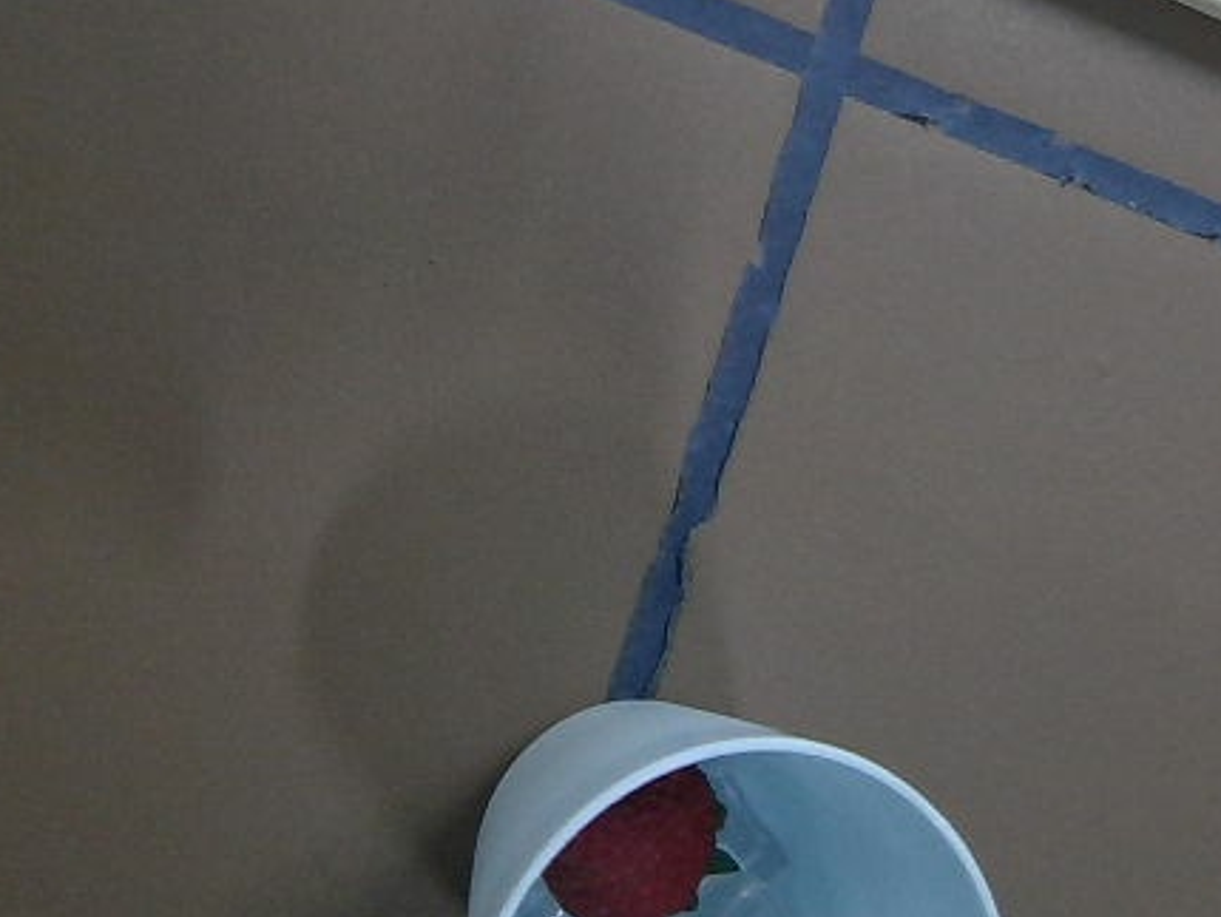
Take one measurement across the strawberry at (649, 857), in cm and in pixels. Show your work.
Real span ~ 3.3 cm
Endpoints: (562, 905), (722, 818)
Apparent span = sqrt((722 - 562)**2 + (905 - 818)**2) = 182 px
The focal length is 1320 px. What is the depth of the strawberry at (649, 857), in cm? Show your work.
Depth = focal length * real span / apparent span = 1320 * 3.3 / 182 = 23.9 cm
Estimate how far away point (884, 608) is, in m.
0.27
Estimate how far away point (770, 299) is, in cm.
27.3
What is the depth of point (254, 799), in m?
0.24
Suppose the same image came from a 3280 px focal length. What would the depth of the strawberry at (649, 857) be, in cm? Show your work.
Depth = focal length * real span / apparent span = 3280 * 3.3 / 182 = 59.5 cm
